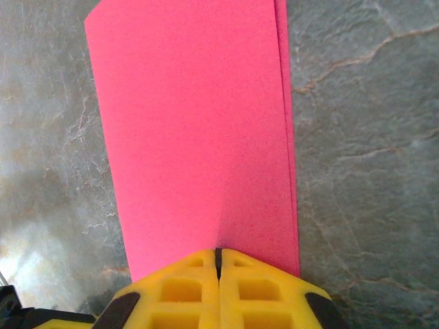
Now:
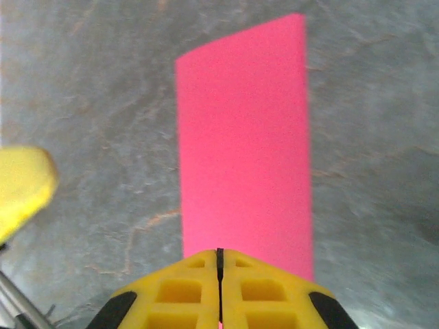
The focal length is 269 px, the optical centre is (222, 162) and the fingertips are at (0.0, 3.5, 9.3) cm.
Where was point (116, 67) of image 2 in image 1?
[37, 62]
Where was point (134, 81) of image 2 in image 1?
[57, 85]
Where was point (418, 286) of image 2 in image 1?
out of view
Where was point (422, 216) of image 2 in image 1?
out of view
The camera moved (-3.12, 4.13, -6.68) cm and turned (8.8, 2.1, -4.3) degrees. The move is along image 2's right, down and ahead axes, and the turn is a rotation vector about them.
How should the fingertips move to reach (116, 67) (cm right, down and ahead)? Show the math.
Match in image 1: (37, 62)
Lens distortion: small
Without the rotation = (37, 62) rotated by (-8.8, -2.1, 4.3) degrees = (38, 92)
Parallax in x = 38 - 116 = -78 px
Pixels from centre = 38 - 222 = -184 px
Depth = (focal length × move right - pixels from centre × move ahead) / parallax = (269 × (-3.12) - (-184) × (-6.68)) / (-78) = (-839.28 - 1229.12) / (-78) = -2068.4 / (-78) = 26.5 cm
Right of the camera = (x - centre x) × depth / focal length = (116 - 222) × 26.5 / 269 = -10.4 cm
Down from the camera = (y - centre y) × depth / focal length = (67 - 162) × 26.5 / 269 = -9.4 cm
Offset = (right, down, depth) - fingertips = (-10.4, -9.4, 26.5) - (0.0, 3.5, 9.3) = (-10.4, -12.9, 17.2) cm
Is that point where the fingertips would close? no
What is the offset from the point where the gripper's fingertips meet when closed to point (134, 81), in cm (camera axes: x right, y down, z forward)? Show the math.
Match in image 1: (57, 85)
Lens distortion: small
Without the rotation = (57, 85) rotated by (-8.8, -2.1, 4.3) degrees = (54, 115)
Parallax in x = 54 - 134 = -80 px
Pixels from centre = 54 - 222 = -168 px
Depth = (focal length × move right - pixels from centre × move ahead) / parallax = (269 × (-3.12) - (-168) × (-6.68)) / (-80) = (-839.28 - 1122.24) / (-80) = -1961.52 / (-80) = 24.5 cm
Right of the camera = (x - centre x) × depth / focal length = (134 - 222) × 24.5 / 269 = -8.0 cm
Down from the camera = (y - centre y) × depth / focal length = (81 - 162) × 24.5 / 269 = -7.4 cm
Offset = (right, down, depth) - fingertips = (-8.0, -7.4, 24.5) - (0.0, 3.5, 9.3) = (-8.0, -10.9, 15.2) cm
Is that point where the fingertips would close? no
